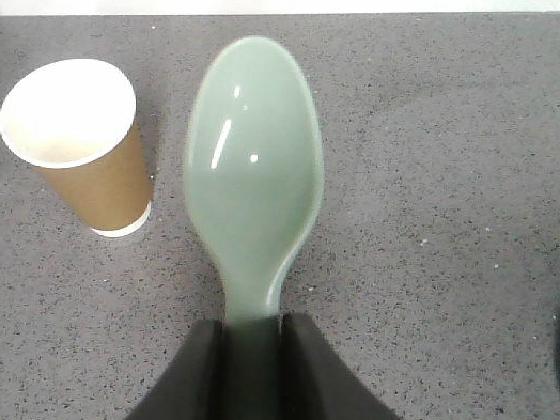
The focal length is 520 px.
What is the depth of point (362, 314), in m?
0.41
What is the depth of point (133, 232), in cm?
45.1
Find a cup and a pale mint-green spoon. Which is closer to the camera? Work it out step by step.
Cup: pixel (66, 117), depth ≈ 39.0 cm
Pale mint-green spoon: pixel (252, 172), depth ≈ 15.7 cm
Compare the depths: 15.7 < 39.0
Answer: pale mint-green spoon
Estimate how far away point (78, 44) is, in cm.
56.6
